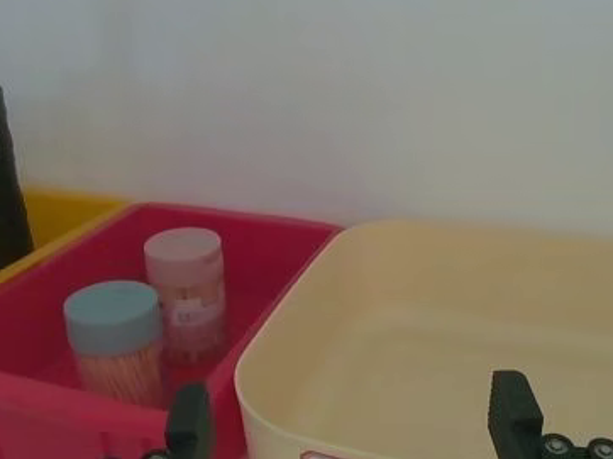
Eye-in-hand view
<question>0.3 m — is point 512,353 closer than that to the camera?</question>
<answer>no</answer>
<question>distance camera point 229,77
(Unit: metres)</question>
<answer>0.502 m</answer>
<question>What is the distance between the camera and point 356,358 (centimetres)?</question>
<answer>44.0 cm</answer>
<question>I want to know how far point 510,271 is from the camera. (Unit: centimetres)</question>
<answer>45.0 cm</answer>
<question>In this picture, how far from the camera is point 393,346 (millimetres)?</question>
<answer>451 mm</answer>
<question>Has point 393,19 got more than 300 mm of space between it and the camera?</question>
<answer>yes</answer>
